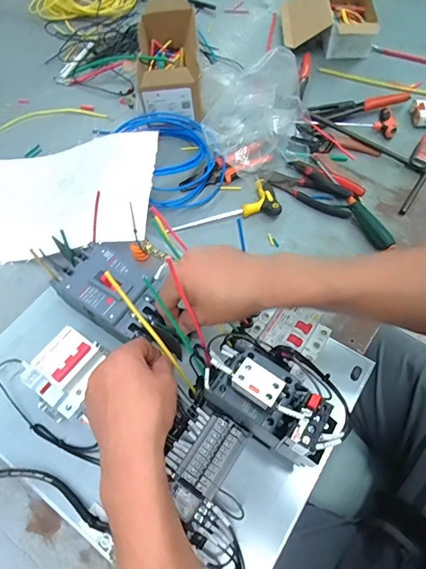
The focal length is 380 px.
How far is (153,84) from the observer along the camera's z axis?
60.7cm

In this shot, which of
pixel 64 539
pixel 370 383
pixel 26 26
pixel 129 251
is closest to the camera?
pixel 64 539

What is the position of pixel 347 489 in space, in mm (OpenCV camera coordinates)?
(197, 299, 554)

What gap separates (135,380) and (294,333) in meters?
0.171

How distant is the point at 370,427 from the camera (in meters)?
0.589

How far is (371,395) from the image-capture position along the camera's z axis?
0.586 meters

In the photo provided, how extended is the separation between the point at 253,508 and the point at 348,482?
30.5 centimetres

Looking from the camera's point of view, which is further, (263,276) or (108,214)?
(108,214)

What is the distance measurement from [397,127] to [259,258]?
18.05 inches

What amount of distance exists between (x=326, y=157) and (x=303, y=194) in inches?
3.02

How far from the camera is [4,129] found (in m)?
0.684

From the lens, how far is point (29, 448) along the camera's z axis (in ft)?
1.361

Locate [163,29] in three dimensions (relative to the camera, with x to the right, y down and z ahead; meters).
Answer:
(-0.094, -0.488, 0.726)

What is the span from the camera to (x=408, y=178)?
606 millimetres

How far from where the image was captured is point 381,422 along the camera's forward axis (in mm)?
571

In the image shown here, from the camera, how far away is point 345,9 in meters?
0.794

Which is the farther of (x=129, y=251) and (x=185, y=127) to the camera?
(x=185, y=127)

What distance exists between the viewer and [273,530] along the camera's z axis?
77.0 centimetres

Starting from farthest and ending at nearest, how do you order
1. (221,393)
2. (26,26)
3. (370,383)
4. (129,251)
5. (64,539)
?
(26,26) → (370,383) → (129,251) → (64,539) → (221,393)

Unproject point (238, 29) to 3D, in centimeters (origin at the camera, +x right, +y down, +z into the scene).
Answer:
(5.4, -55.3, 82.7)

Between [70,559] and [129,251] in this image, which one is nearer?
[70,559]

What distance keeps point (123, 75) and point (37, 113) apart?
0.181 m

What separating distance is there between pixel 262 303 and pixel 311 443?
0.125 m
